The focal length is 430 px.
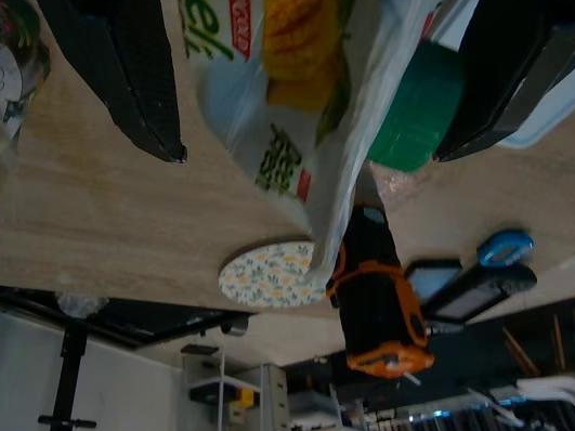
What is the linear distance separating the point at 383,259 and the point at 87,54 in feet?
1.27

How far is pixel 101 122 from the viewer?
0.33 metres

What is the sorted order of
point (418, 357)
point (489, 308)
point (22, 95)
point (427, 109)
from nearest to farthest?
1. point (427, 109)
2. point (22, 95)
3. point (418, 357)
4. point (489, 308)

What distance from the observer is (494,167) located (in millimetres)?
428

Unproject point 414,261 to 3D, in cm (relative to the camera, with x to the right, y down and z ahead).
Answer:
(17.0, 6.2, 58.4)

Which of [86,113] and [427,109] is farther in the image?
[86,113]

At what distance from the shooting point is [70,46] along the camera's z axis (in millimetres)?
66

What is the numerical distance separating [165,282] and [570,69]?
0.55m

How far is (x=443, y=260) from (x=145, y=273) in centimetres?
39.4

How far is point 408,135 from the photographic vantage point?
9.3 centimetres

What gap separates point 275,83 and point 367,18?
0.03 meters

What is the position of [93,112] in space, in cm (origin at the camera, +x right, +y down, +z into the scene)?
(-15.0, -8.0, 32.5)

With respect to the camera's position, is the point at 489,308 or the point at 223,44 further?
the point at 489,308

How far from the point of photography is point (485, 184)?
45.1cm

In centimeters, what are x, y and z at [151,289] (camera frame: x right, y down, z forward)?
(-18.6, 10.1, 58.0)

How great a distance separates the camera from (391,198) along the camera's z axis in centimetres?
45.8

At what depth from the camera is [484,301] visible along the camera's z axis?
25.50 inches

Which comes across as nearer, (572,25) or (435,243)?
(572,25)

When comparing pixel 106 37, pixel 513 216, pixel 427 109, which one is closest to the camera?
pixel 106 37

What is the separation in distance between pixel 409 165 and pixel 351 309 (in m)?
0.33

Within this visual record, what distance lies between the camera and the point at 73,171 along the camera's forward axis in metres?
0.38

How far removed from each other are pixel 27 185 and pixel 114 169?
0.283ft

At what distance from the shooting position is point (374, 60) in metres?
0.08
